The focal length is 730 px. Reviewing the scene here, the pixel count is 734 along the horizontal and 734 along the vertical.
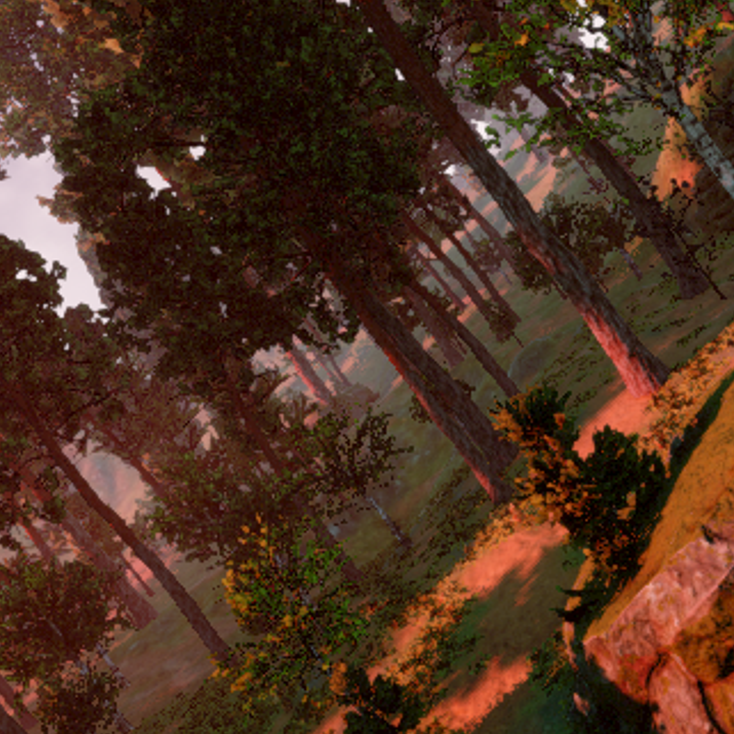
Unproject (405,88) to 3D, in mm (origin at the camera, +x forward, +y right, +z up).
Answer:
(30555, 1654, 11636)

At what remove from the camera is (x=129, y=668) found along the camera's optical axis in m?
45.6

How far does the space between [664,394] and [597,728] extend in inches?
525

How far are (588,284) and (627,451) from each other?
1297 centimetres

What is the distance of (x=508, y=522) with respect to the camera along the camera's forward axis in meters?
25.1

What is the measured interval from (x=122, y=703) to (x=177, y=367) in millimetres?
18733

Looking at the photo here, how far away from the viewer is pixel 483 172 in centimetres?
2553

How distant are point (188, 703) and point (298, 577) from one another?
17.8 m

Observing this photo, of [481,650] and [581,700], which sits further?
[481,650]

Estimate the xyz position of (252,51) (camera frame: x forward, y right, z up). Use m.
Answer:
(24.36, -3.76, 10.44)

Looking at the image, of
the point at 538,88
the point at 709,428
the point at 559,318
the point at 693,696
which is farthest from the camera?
the point at 559,318

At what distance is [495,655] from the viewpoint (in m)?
19.4

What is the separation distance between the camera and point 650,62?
2509 centimetres

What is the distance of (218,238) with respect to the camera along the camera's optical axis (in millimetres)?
28817

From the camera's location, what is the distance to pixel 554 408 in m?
13.3

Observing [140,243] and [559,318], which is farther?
[559,318]

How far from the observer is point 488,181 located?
25.5m

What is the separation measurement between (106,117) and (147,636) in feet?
109

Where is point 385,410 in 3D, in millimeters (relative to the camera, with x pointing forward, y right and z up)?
(57973, 1508, -3473)

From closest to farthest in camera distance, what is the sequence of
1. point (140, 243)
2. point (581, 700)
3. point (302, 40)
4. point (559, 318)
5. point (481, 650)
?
1. point (581, 700)
2. point (481, 650)
3. point (302, 40)
4. point (140, 243)
5. point (559, 318)

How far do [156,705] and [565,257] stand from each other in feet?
95.5

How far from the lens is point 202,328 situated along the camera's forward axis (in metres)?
32.5

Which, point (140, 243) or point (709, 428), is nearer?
point (709, 428)
